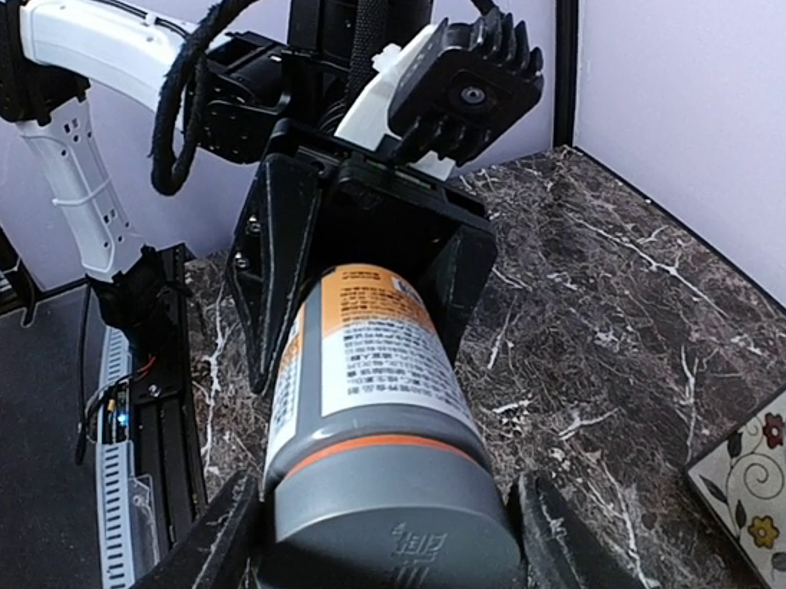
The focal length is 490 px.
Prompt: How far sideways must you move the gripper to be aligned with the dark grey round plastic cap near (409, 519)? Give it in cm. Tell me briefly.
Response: 0.3 cm right, roughly.

